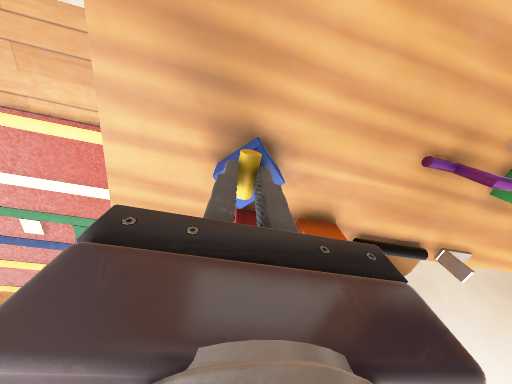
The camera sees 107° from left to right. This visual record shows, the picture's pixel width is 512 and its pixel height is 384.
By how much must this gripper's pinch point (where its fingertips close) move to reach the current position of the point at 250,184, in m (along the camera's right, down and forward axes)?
(0.004, 0.009, -0.004)

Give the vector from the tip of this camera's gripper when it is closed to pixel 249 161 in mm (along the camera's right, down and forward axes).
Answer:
(3, -11, -16)

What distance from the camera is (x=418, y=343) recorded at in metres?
0.049

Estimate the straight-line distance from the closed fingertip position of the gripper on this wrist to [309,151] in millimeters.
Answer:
92

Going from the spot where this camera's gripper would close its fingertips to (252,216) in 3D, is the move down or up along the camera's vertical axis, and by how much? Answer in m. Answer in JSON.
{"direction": "down", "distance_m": 0.049}

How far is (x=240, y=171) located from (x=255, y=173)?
0.014 metres

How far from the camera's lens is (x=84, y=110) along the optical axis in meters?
0.887

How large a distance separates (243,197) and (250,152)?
0.044m

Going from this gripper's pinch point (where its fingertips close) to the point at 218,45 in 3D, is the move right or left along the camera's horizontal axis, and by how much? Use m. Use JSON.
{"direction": "left", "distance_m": 0.026}

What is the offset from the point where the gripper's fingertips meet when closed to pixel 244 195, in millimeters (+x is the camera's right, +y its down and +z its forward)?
(-2, 20, 0)

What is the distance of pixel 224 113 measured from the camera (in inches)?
8.04

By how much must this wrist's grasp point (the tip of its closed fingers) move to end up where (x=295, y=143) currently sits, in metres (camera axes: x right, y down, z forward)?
(0.056, -0.040, 0.039)

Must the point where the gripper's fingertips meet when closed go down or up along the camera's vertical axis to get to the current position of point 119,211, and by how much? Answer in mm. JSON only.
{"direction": "down", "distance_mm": 23}

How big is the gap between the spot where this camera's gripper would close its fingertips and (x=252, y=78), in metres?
0.097

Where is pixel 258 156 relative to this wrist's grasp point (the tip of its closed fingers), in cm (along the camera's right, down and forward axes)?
(1.1, -1.5, -1.5)

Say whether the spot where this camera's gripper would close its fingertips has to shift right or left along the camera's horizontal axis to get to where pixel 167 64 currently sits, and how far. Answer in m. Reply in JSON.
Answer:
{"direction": "left", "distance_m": 0.075}

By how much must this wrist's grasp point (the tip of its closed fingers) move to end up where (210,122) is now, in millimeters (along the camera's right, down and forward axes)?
(-40, -59, 23)

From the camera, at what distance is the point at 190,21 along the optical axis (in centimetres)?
16.8

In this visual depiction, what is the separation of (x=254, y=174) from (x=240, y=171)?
0.044 feet

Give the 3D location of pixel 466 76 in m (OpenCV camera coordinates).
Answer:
(0.222, -0.122, 0.201)
